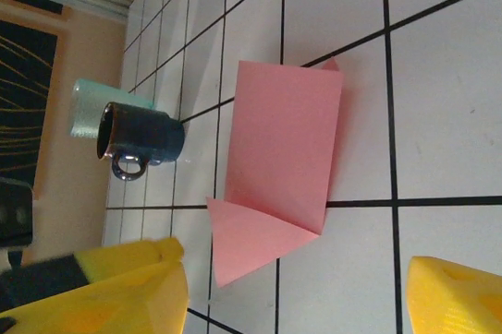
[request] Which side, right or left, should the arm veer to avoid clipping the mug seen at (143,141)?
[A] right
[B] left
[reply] [A]
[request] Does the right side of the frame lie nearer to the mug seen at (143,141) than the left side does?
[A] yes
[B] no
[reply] [B]
